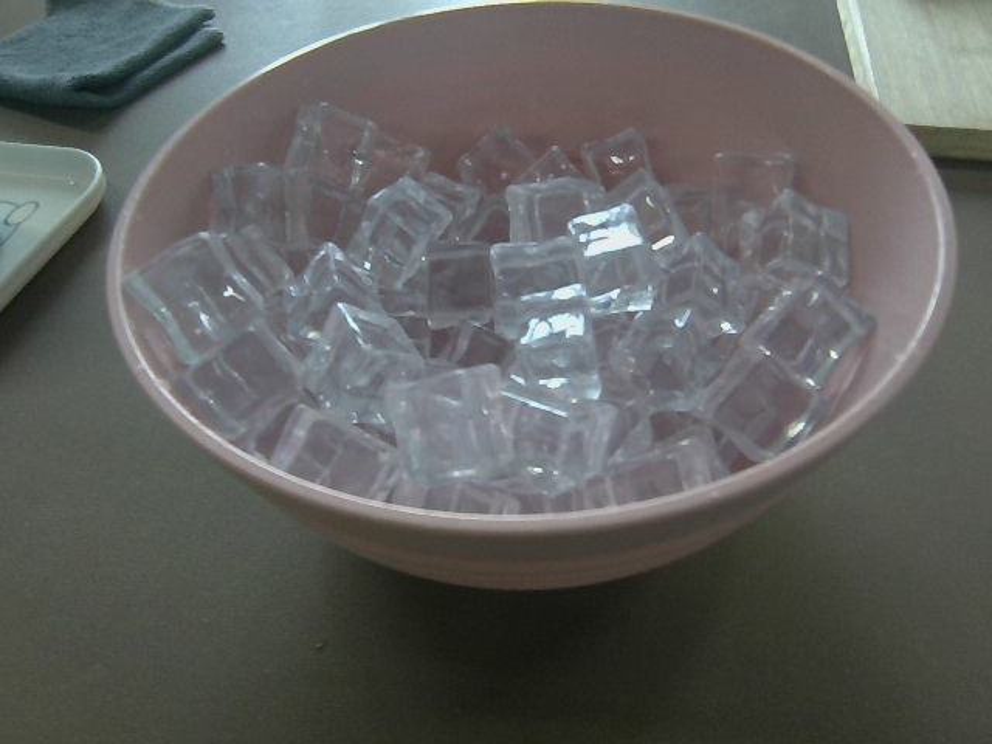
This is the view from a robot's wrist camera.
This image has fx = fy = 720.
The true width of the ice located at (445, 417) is 24 millimeters.
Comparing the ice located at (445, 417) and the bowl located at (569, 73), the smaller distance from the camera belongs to the ice.
